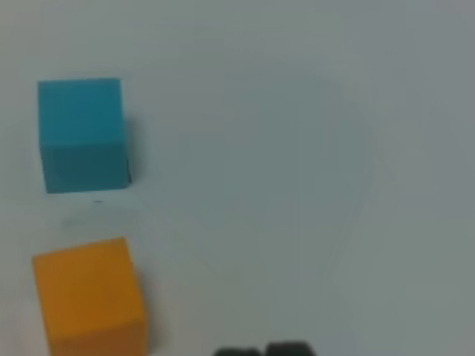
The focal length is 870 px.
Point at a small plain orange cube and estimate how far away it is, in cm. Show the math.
Position in the image: (96, 321)
Opposite edges: (43, 318), (140, 297)
Span in pixels = sqrt((140 - 43)**2 + (318 - 297)**2) = 99 px
Physical span ~ 4.0 cm
Depth = focal length * physical span / span in pixels = 870 * 4.0 / 99 = 35.2 cm
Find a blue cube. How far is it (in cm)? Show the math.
Position in the image: (83, 127)
Opposite edges: (78, 80), (86, 190)
Span in pixels = sqrt((86 - 78)**2 + (190 - 80)**2) = 110 px
Physical span ~ 5.5 cm
Depth = focal length * physical span / span in pixels = 870 * 5.5 / 110 = 43.5 cm
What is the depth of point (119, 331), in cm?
35.5
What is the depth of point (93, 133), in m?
0.413
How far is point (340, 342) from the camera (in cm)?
40.1
